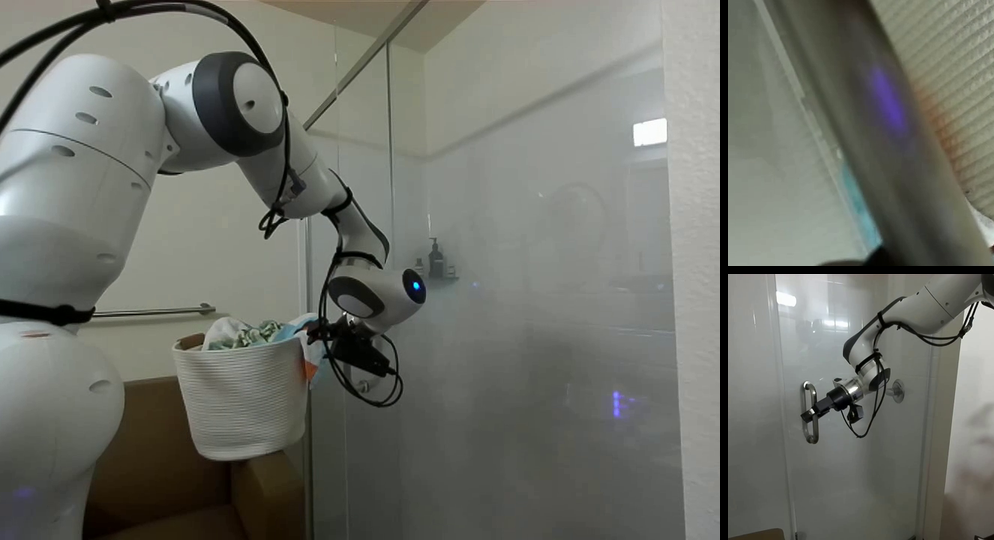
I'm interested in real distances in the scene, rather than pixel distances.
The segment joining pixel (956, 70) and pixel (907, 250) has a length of thirty-three centimetres.
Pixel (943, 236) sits eleven centimetres from the camera.
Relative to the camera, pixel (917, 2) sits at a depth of forty-five centimetres.
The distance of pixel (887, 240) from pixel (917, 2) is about thirty-five centimetres.
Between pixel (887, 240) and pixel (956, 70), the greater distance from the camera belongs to pixel (956, 70).
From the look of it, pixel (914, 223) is eleven centimetres from the camera.
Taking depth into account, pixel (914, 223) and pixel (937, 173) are one centimetre apart.
